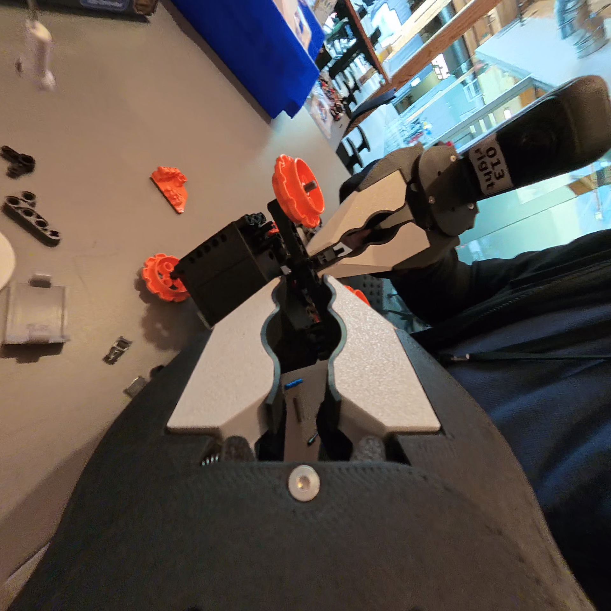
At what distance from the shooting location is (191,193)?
25.8 cm

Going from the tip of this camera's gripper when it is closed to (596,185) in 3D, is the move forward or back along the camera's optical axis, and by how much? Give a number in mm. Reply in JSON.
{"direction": "forward", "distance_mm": 3098}

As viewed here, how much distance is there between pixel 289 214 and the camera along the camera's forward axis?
140mm

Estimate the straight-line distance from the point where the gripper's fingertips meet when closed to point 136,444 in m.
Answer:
0.111

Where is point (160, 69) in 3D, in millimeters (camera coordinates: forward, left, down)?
(281, 159, -259)

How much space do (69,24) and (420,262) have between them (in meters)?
0.359

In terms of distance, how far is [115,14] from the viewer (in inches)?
10.20

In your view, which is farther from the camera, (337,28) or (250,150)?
(337,28)

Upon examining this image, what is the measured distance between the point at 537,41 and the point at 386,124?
2.097 meters

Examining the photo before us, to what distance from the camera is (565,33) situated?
2.890m

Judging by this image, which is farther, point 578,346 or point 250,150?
point 250,150

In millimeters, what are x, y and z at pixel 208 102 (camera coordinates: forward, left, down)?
(326, 123, -258)

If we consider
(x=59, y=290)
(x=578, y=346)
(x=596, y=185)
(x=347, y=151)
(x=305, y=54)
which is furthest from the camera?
(x=596, y=185)

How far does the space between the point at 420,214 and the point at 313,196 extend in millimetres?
105

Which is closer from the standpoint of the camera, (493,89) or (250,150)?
(250,150)

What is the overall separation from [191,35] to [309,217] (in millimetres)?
404

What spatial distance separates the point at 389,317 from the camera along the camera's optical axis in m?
2.210

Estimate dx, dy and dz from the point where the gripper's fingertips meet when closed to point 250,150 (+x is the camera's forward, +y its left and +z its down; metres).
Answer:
(0.207, 0.077, -0.201)

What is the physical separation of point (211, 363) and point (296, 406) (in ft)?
0.676

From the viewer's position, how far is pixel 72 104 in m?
0.199

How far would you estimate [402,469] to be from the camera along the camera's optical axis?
0.051 m

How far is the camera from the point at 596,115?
0.425 ft

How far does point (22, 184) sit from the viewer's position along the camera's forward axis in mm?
161

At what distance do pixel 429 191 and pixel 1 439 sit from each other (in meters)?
0.295

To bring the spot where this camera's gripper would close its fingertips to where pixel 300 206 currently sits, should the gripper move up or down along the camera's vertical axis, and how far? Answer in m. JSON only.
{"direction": "up", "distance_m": 0.037}

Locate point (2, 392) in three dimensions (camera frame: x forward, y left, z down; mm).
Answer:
(128, 151, 43)

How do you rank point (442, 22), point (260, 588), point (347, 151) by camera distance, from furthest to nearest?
point (442, 22), point (347, 151), point (260, 588)
